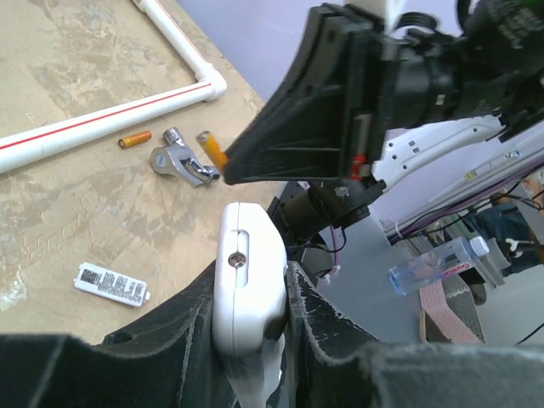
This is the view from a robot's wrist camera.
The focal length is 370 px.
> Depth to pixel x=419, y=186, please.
Roughly 78.8 cm.
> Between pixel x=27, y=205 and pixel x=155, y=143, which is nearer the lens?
Pixel x=27, y=205.
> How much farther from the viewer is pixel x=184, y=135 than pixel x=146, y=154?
Roughly 6.6 cm.
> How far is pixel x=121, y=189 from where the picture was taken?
Roughly 36.7 cm.
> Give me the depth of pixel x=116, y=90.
Roughly 43.2 cm.
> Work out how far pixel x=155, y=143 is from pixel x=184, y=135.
Roughly 5.5 cm.
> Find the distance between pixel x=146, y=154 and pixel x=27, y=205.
Roughly 14.6 cm.
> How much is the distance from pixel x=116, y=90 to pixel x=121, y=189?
Roughly 13.9 cm.
